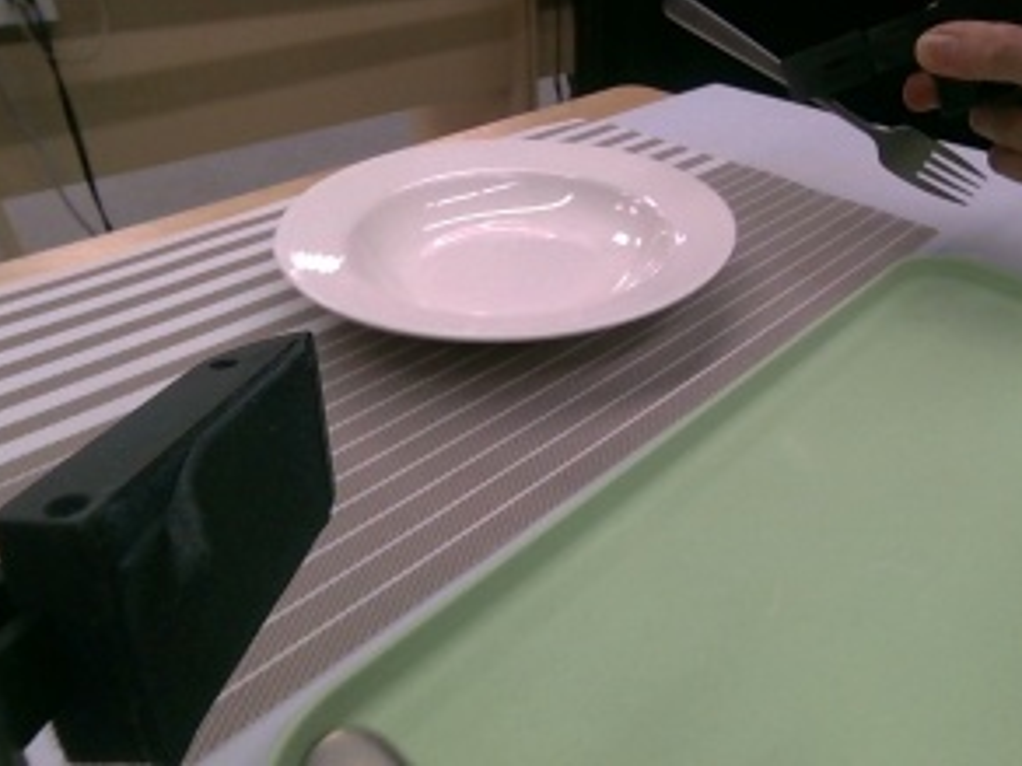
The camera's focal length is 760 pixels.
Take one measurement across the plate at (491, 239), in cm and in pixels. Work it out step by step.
Actual size ≈ 20.5 cm
Edges: (274, 241), (733, 241)
Size in pixels = 733 − 274 = 459 px
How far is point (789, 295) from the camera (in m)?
0.382
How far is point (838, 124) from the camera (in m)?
0.609
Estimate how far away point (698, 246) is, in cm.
35.5
